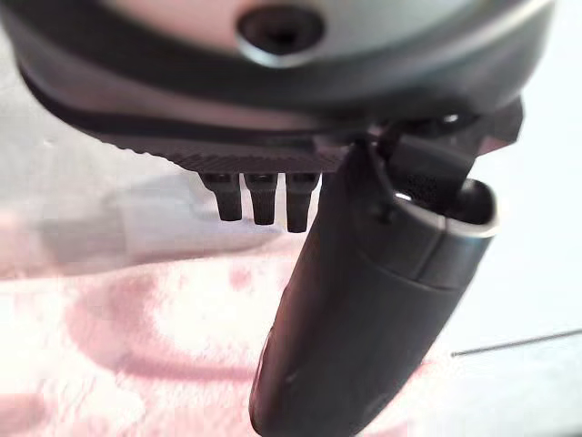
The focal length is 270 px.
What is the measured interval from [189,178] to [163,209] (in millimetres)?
30

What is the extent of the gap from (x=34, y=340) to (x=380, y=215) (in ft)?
0.60

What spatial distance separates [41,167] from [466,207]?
9.02 inches

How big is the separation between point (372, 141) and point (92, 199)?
0.647 ft

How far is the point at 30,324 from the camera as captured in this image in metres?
0.14

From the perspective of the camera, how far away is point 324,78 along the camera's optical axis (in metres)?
0.04

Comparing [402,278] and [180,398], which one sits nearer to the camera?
[402,278]

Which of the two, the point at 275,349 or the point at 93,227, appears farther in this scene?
the point at 93,227

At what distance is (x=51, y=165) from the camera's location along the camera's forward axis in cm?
17.3

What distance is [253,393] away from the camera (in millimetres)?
101

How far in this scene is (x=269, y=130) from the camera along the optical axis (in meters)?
0.05

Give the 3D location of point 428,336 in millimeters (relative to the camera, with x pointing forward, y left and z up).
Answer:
(63, -32, -25)

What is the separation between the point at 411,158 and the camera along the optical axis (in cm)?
5.3

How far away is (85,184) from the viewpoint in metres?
0.18

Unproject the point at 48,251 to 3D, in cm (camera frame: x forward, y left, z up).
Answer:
(19.3, 17.2, -1.7)

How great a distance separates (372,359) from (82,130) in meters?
0.09

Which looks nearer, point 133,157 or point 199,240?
point 133,157

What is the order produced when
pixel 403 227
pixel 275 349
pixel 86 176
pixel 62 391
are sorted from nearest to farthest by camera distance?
pixel 403 227
pixel 275 349
pixel 62 391
pixel 86 176

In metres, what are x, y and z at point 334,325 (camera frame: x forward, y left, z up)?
(0.064, -0.010, -0.023)

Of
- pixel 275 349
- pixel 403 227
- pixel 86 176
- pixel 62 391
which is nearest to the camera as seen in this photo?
pixel 403 227

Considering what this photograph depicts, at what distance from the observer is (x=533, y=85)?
0.18 metres

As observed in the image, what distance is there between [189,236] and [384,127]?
0.17 m

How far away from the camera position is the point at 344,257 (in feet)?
0.20
